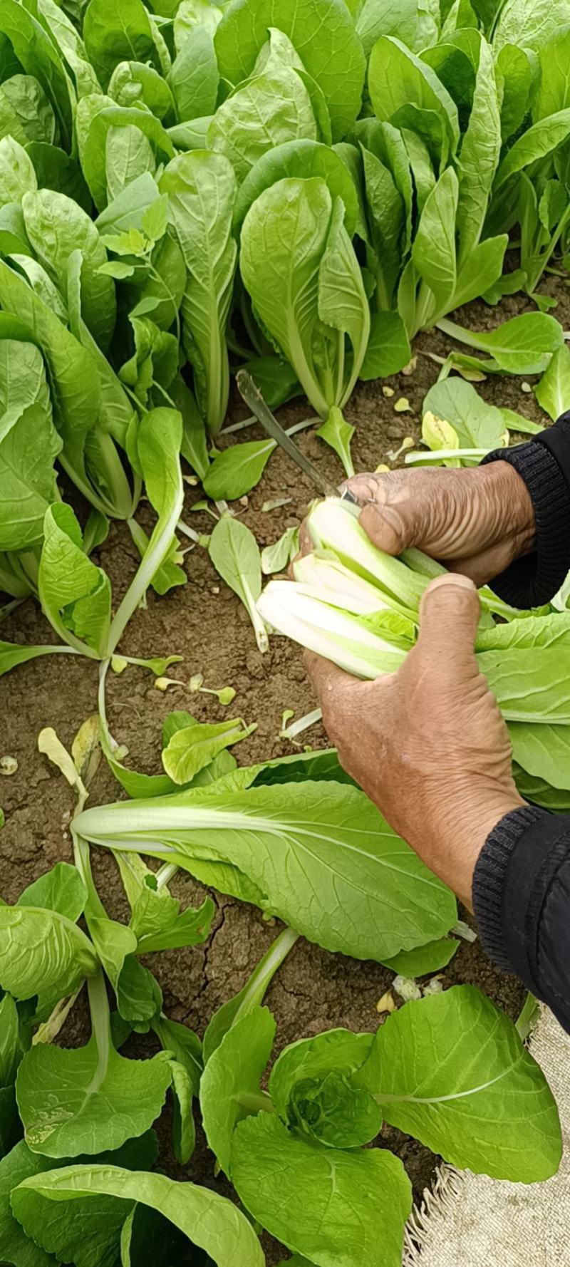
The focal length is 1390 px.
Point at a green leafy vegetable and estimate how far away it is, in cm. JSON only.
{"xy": [239, 568], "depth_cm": 92.4}
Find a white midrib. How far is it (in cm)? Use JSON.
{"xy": [218, 821], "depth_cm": 81.2}
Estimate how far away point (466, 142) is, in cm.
96.0
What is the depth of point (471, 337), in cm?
107.1
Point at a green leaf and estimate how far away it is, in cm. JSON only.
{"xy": [296, 858], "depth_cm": 80.0}
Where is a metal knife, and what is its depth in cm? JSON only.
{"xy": [284, 439], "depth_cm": 90.0}
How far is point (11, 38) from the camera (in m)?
0.920
